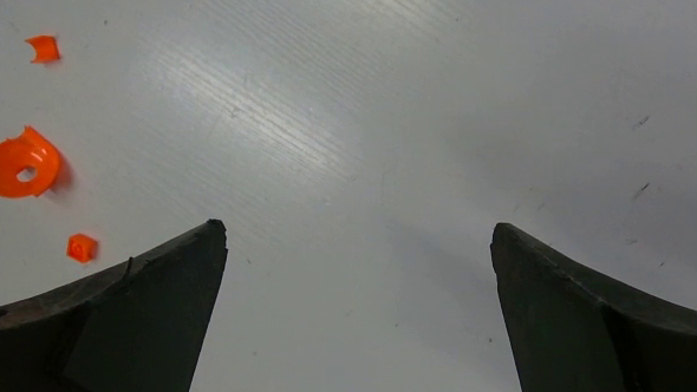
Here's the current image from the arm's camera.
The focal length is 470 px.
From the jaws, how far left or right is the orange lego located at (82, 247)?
Should be 20.8 cm left.
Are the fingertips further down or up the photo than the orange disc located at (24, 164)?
In the photo, the fingertips appear further down.
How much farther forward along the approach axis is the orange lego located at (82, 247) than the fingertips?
9.1 cm ahead.
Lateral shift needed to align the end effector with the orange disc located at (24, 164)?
For the orange disc located at (24, 164): 24.9 cm left.
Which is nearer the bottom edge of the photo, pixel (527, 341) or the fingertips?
Pixel (527, 341) is closer to the bottom edge than the fingertips.
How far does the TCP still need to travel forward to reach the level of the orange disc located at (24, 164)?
That'd be 13.5 cm.
